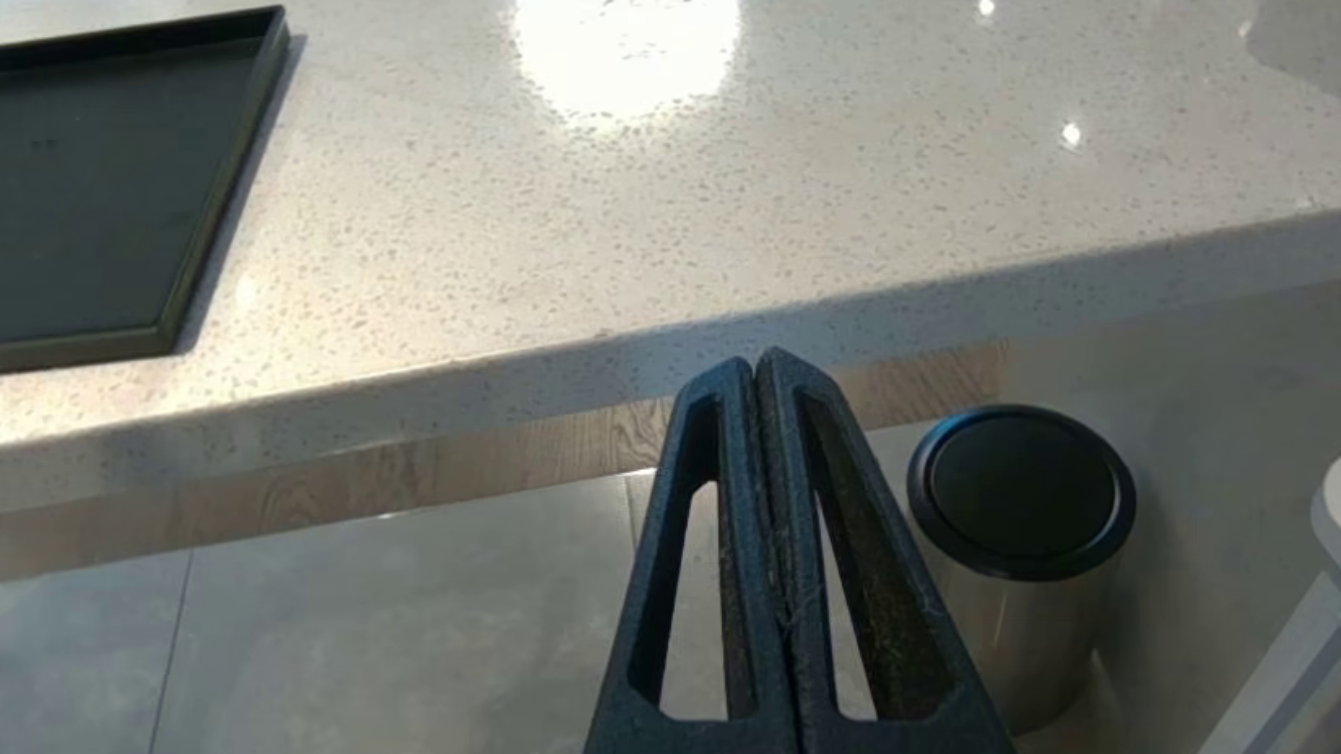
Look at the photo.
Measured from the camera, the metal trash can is 944 mm away.
